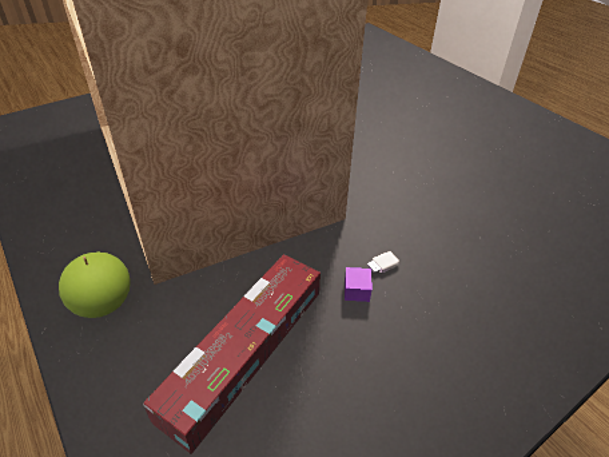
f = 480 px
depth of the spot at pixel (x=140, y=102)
About 40.3cm.

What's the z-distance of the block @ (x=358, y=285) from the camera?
About 52.6cm.

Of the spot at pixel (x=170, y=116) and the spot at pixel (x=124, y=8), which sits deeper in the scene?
The spot at pixel (x=170, y=116).

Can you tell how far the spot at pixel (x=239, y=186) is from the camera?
About 51.3cm.

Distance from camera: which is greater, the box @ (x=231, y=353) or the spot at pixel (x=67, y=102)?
The spot at pixel (x=67, y=102).

